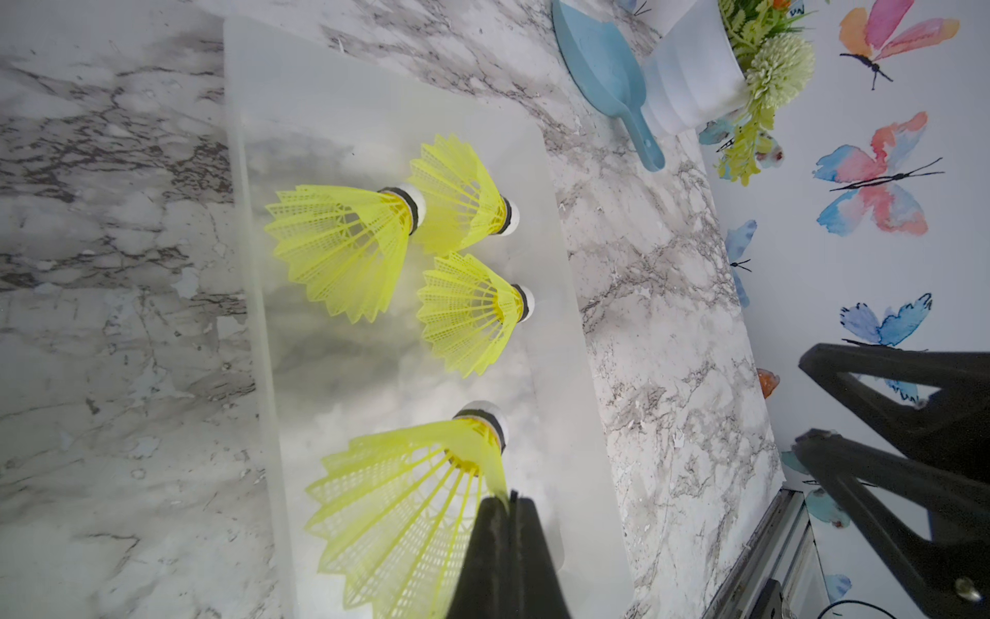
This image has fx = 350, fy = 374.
If a depth cutoff kept only the closer of the neon yellow shuttlecock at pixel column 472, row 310 and the blue dustpan, would the neon yellow shuttlecock be cut out?
Answer:
no
If the camera may only move in a straight line, which of the blue dustpan or the neon yellow shuttlecock is the longer trip to bump?
Answer:
the blue dustpan
